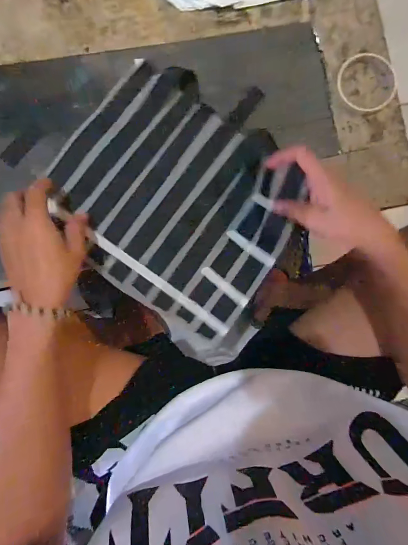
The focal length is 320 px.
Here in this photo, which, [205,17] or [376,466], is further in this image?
[205,17]

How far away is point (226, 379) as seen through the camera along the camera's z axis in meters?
0.434

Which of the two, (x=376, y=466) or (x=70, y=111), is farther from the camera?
(x=70, y=111)

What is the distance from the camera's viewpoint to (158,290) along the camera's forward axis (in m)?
0.438

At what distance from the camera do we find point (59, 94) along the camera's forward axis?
1.488 feet

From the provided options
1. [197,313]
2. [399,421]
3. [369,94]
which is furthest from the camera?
[369,94]

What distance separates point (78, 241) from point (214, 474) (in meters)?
0.287

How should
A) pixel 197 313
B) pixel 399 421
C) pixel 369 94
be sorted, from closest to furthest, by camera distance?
pixel 399 421 → pixel 197 313 → pixel 369 94

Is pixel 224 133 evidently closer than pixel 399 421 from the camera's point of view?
No

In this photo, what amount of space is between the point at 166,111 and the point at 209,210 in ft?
0.507

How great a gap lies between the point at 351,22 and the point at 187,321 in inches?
20.35

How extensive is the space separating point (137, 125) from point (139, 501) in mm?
449

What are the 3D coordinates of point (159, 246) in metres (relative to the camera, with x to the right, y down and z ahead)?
(-0.062, -0.036, 0.450)

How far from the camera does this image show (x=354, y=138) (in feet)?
1.603

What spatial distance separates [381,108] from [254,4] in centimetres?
24.4

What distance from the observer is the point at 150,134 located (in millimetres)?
464

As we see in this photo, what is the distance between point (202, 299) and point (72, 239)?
18.2 cm

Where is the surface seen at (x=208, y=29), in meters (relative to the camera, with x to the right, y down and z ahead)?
(0.006, -0.362, 0.483)

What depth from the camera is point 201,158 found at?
46.8 cm

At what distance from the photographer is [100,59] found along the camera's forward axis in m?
0.466

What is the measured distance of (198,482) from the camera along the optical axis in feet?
0.963

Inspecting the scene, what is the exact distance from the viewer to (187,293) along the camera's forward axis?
17.49 inches

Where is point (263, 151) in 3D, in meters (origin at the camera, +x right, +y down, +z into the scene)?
(0.082, -0.167, 0.448)
